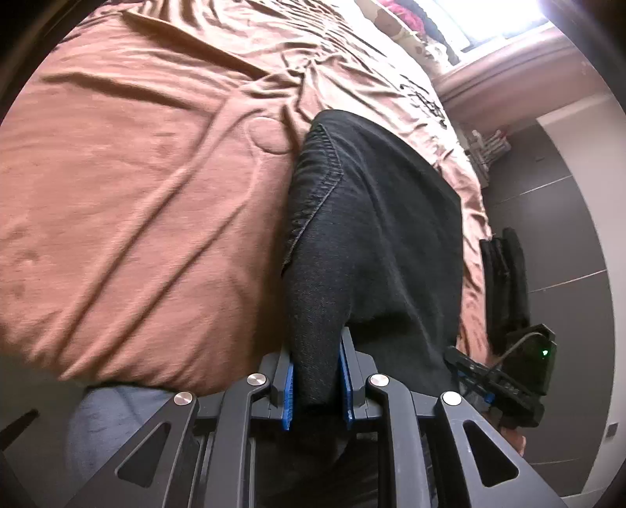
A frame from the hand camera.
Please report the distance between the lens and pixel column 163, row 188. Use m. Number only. 0.140
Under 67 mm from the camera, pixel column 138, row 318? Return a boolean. False
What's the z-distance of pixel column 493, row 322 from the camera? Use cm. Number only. 46.6
